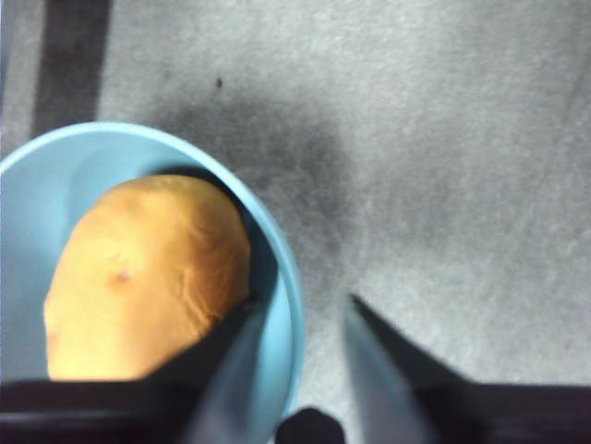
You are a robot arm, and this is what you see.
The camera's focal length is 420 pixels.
### Guess how far the spot at pixel (383, 167) is from the lens. Round it.
16 cm.

### What's the camera's distance to the spot at pixel (368, 402)? Round it.
10 cm.

### What's the range from the camera to the spot at pixel (95, 106)? Round it.
19 cm.

### Quick one: depth of the spot at pixel (19, 181)? Round it.
14 cm.

### Tell me the distance from the viewpoint to the spot at pixel (266, 113). Round it.
17 cm.

